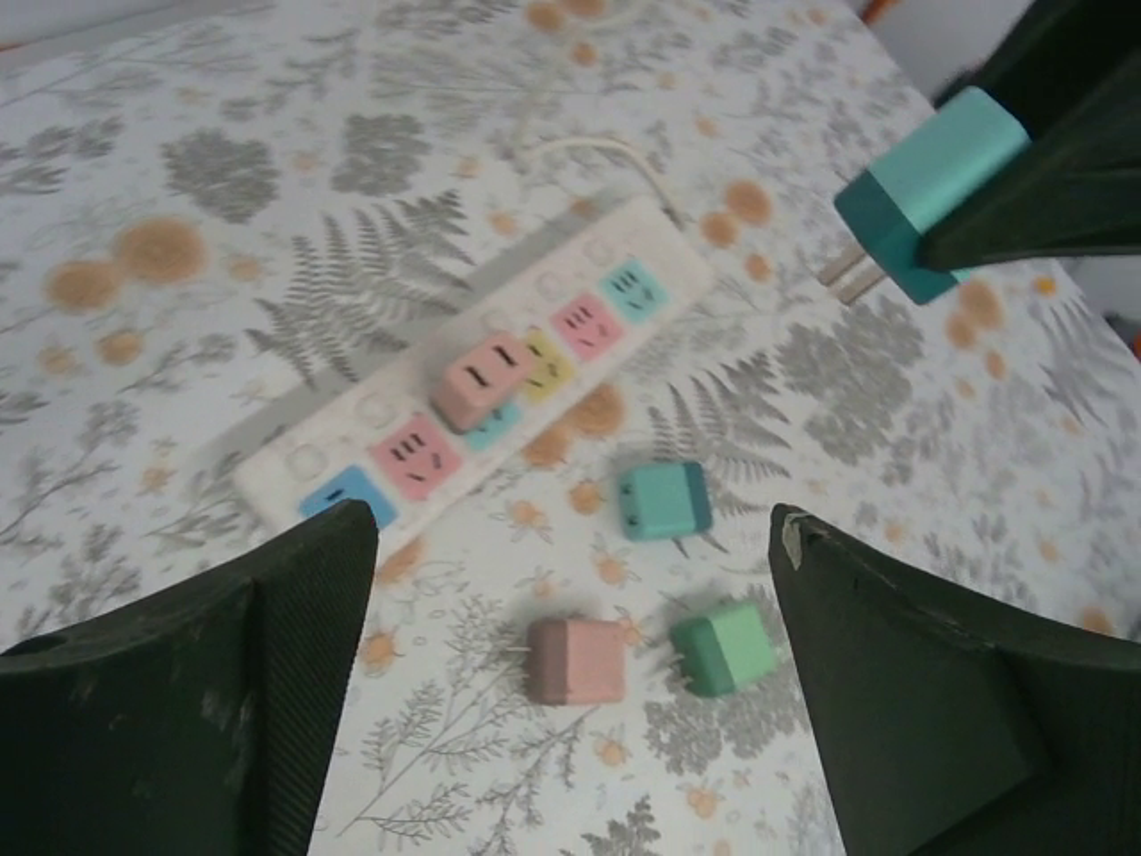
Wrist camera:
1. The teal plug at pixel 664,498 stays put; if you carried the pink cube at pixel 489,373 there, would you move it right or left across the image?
Right.
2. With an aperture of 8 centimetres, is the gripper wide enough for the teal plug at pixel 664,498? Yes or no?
Yes.
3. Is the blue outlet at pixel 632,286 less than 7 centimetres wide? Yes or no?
Yes.
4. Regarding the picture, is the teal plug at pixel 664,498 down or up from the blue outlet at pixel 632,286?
Down.
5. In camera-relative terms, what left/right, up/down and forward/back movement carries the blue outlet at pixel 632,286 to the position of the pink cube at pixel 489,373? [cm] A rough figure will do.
Left 8 centimetres, then down 6 centimetres, then back 10 centimetres.
